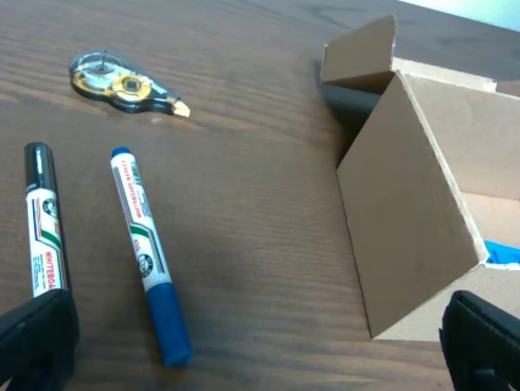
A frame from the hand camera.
The lateral shift required before the jaws line up with the box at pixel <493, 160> is 7.6 inches right.
To reach the blue marker at pixel <149, 254>, the hand has to go left.
The approach depth from the fingertips to the blue marker at pixel <149, 254> is about 4.1 inches.
